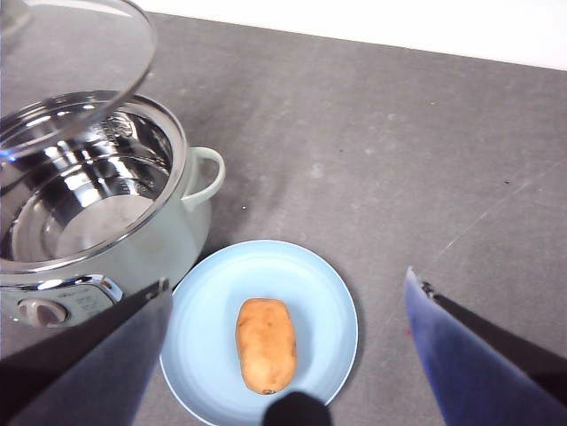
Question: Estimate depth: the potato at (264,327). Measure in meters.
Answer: about 0.37 m

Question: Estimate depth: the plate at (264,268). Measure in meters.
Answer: about 0.46 m

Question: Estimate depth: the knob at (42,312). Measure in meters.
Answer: about 0.36 m

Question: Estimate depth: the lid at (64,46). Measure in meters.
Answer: about 0.77 m

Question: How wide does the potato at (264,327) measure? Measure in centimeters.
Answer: about 5 cm

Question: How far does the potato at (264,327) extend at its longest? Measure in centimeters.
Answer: about 8 cm

